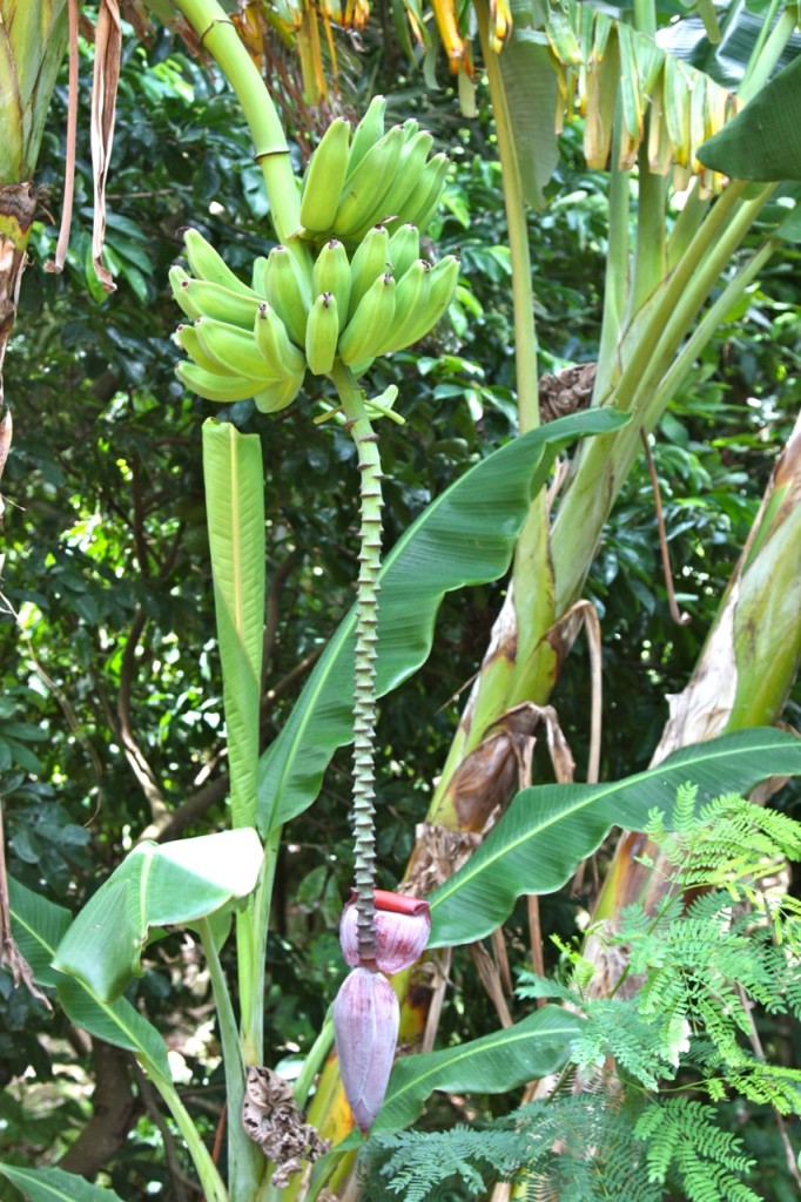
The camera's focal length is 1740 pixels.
farther from viewpoint the surface at x=570, y=843 vs the green banana near x=324, y=179: The surface at x=570, y=843
farther from viewpoint the banana inflorescence stem vs the surface at x=473, y=890: The surface at x=473, y=890
farther from viewpoint the surface at x=22, y=834 vs the surface at x=8, y=191: The surface at x=22, y=834
the bunch of green banana near x=304, y=312 depth: 2.21 m
the purple banana flower near x=374, y=998 observed depth: 2.20 m
distance the green banana near x=324, y=179 to the purple banana flower near x=374, y=998: 1.03 m
real distance the bunch of green banana near x=304, y=312 to the banana inflorescence stem near x=364, y=660: 0.45 m
the surface at x=570, y=843 → the surface at x=8, y=191 length: 1.28 m
